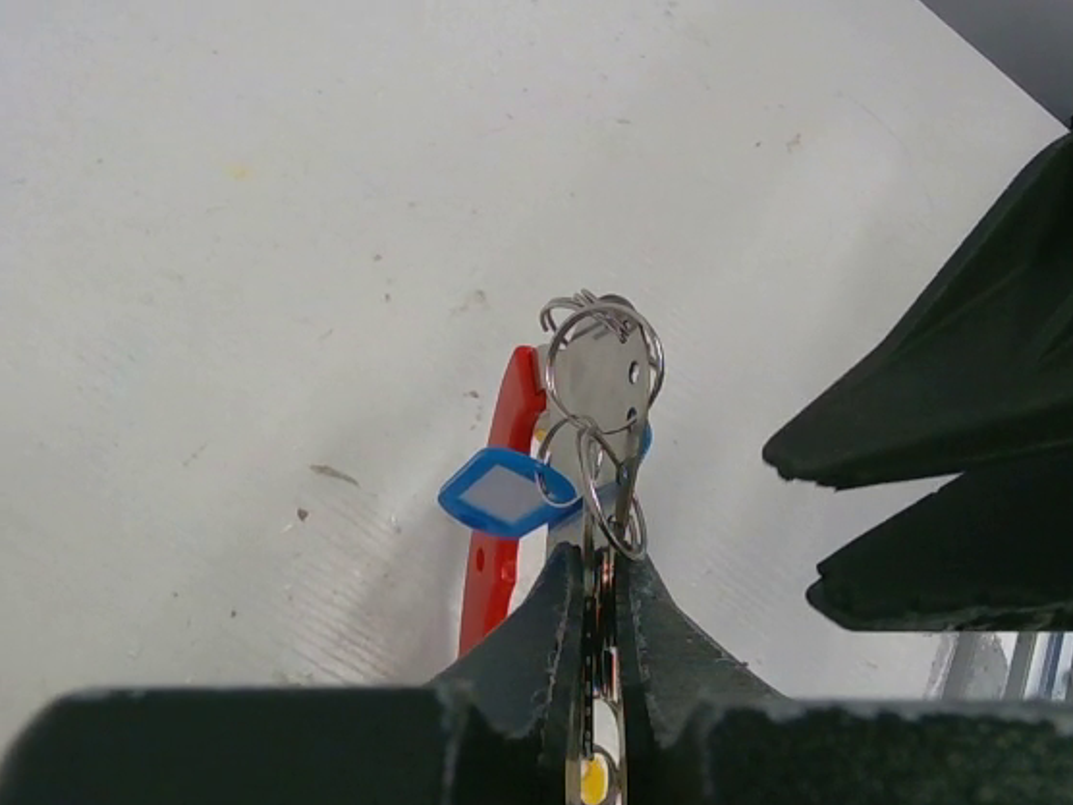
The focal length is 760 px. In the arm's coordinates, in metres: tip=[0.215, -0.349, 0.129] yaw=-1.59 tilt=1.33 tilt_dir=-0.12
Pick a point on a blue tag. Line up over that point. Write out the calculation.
Blue tag: at (498, 489)
Where the gripper would land: (609, 558)
Gap right in the picture ≈ -0.020 m
Gap up in the picture ≈ 0.017 m
Picture right, in the arm's axes = (cos(yaw), sin(yaw)) = (cos(-1.59), sin(-1.59)) = (-0.019, -1.000)
Picture up, in the arm's axes = (-sin(yaw), cos(yaw)) = (1.000, -0.019)
Move = gap right × picture right + gap up × picture up = -0.020 × (-0.019, -1.000) + 0.017 × (1.000, -0.019) = (0.017, 0.020) m
Target = tip + move = (0.215, -0.349) + (0.017, 0.020) = (0.232, -0.329) m
Distance to move = √(0.017² + 0.020²) = 0.026 m
Lined up to begin with (within 0.02 m)? 0.026 ≥ 0.02, so no
